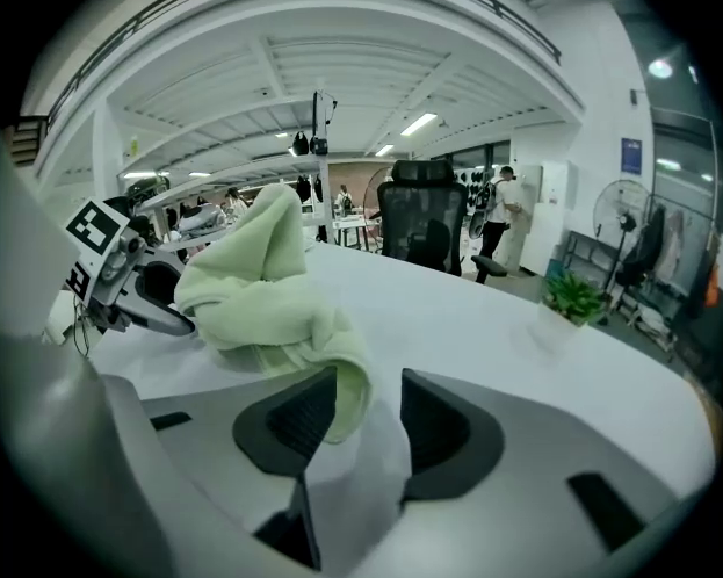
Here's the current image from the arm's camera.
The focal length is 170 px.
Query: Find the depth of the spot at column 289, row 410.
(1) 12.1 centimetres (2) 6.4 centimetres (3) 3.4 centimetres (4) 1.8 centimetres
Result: 2
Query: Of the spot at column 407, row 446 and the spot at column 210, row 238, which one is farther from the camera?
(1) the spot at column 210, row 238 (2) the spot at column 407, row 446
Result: 1
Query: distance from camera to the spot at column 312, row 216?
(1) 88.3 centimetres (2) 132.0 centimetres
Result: 2
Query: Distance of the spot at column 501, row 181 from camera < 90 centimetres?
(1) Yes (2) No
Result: 2
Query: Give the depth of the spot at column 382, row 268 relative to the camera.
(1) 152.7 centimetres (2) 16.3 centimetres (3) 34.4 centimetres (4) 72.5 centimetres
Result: 3
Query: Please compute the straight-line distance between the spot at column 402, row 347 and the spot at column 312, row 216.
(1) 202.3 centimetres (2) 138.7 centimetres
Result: 2
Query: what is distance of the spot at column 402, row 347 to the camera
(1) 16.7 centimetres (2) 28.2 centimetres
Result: 1
